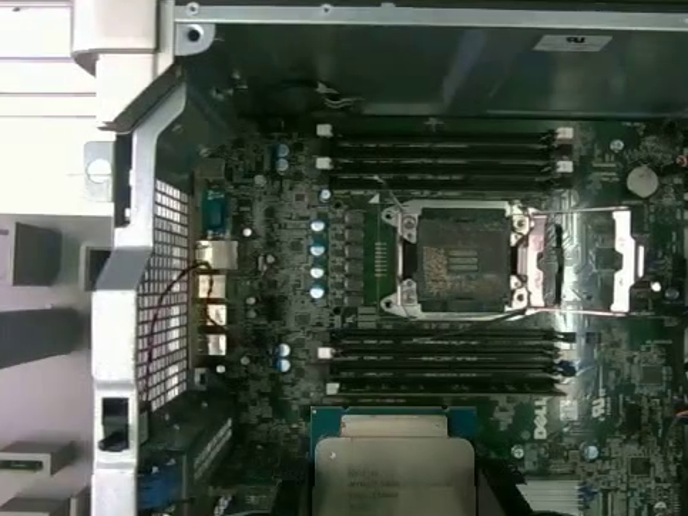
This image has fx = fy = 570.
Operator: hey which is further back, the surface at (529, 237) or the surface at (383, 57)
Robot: The surface at (529, 237).
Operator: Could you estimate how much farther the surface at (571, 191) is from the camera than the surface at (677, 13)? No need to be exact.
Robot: 6 inches.
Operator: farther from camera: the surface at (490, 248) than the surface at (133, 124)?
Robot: Yes.
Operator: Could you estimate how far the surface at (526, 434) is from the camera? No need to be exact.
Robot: 14 inches.
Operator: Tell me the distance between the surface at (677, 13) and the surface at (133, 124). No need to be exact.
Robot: 8 inches.
